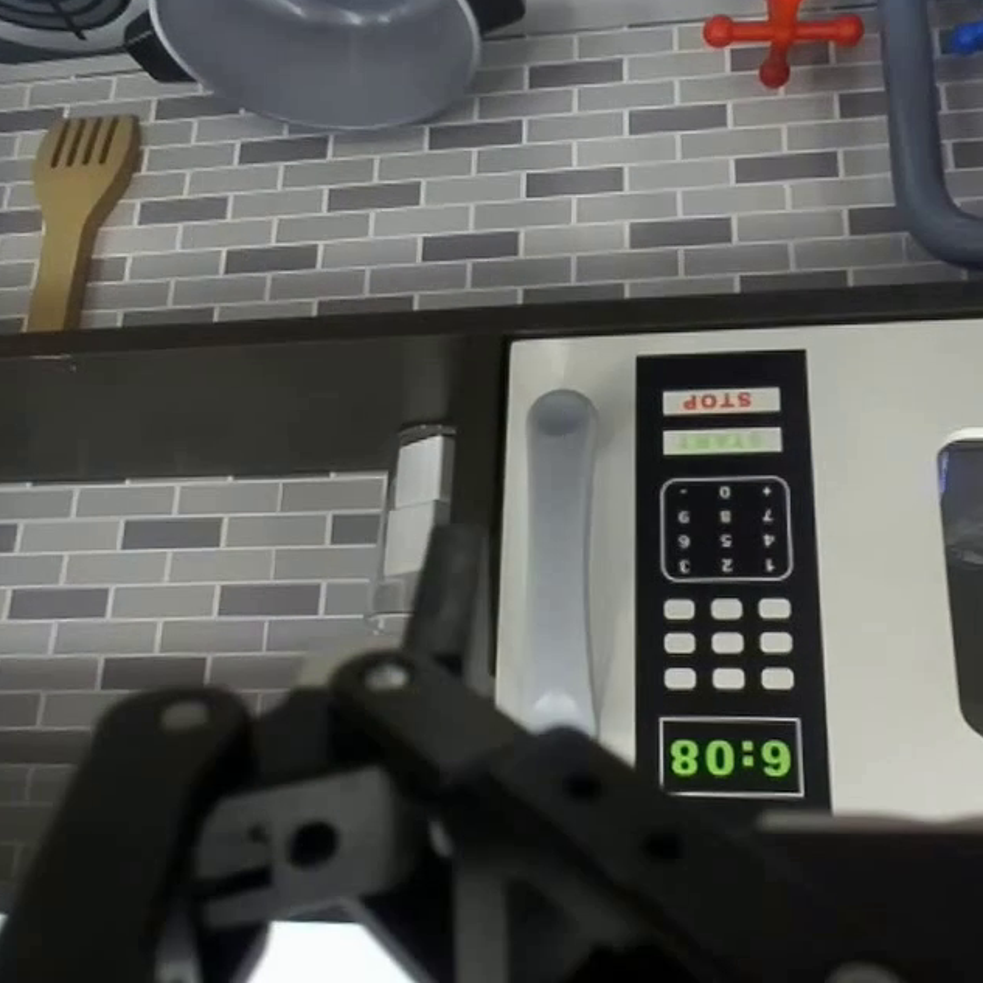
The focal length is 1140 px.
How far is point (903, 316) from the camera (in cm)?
31.4
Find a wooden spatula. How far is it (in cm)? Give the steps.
Pixel: (87, 157)
Edges: (27, 315), (103, 116)
Span in pixels = √((103 - 27)² + (315 - 116)²) = 213 px
Real span ≈ 10.1 cm
Depth = focal length · real span / span in pixels = 1140 · 10.1 / 213 = 54.1 cm
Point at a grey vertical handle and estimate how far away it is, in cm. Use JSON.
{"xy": [564, 410], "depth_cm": 29.8}
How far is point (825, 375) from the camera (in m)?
0.313
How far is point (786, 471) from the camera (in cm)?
30.8
